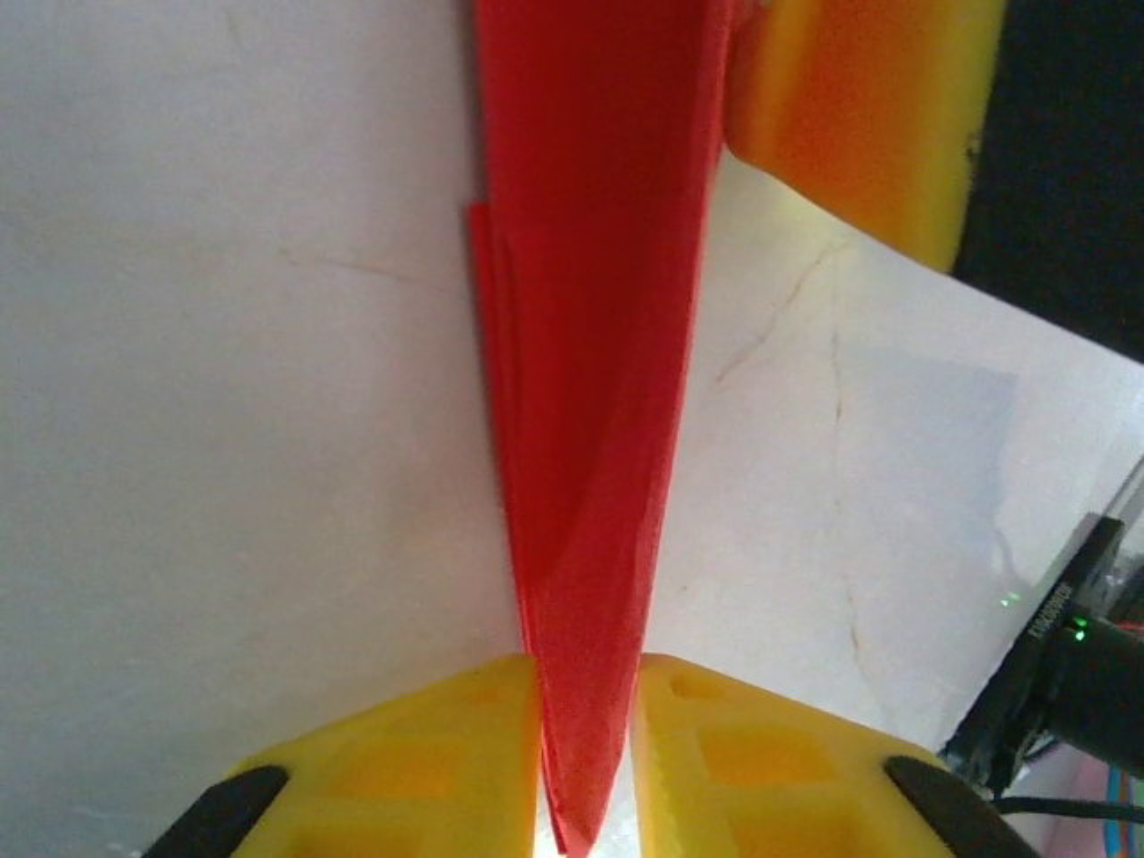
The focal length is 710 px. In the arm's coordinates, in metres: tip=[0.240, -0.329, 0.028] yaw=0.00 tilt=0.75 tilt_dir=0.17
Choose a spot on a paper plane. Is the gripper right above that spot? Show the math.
Paper plane: pixel (590, 358)
Spot straight below the gripper: (566, 676)
Error right in the picture ≈ 0.006 m
Error up in the picture ≈ 0.043 m
Picture right, in the arm's axes = (cos(yaw), sin(yaw)) = (cos(0.00), sin(0.00)) = (1.000, 0.000)
Picture up, in the arm's axes = (-sin(yaw), cos(yaw)) = (0.000, 1.000)
Move = error right × picture right + error up × picture up = 0.006 × (1.000, 0.000) + 0.043 × (0.000, 1.000) = (0.006, 0.043) m
New position = tip + move = (0.240, -0.329) + (0.006, 0.043) = (0.246, -0.286) m
Distance to move = √(0.006² + 0.043²) = 0.043 m
Lined up (within 0.02 m)? 0.043 ≥ 0.02, so no
